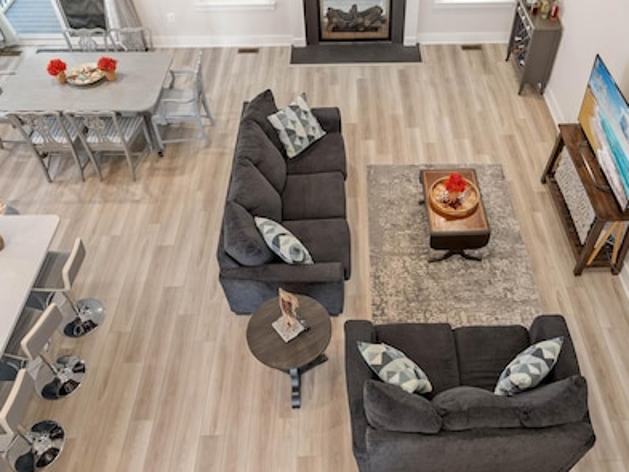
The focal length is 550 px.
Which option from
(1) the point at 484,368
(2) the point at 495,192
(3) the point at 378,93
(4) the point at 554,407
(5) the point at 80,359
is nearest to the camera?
(4) the point at 554,407

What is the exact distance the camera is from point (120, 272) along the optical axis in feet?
17.3

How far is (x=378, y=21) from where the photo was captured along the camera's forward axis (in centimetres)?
745

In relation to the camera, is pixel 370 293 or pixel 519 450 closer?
pixel 519 450

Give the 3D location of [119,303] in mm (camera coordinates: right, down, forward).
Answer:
(-1685, 576, 5066)

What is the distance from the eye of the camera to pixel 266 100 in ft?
18.0

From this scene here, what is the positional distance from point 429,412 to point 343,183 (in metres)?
2.54

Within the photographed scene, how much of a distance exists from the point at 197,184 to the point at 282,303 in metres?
2.56

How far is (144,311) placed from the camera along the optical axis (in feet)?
16.4

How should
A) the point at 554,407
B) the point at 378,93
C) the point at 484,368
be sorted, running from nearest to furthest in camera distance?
the point at 554,407, the point at 484,368, the point at 378,93

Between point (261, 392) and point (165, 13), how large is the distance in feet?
17.9

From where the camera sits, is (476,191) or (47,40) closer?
(476,191)

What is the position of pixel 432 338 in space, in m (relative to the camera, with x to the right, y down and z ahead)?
(0.87, 0.75, 4.04)

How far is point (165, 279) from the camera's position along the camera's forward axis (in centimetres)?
520

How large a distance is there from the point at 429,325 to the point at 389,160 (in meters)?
2.47

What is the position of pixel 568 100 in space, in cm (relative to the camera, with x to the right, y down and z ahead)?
(289, -154, 598)

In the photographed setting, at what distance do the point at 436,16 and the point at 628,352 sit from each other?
16.5ft

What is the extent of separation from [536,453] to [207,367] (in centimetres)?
254

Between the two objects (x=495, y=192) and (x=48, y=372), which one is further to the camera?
(x=495, y=192)

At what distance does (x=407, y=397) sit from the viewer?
3.30 metres

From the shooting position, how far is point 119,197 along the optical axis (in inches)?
234

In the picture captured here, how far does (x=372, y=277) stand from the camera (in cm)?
505

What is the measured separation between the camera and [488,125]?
6371 mm
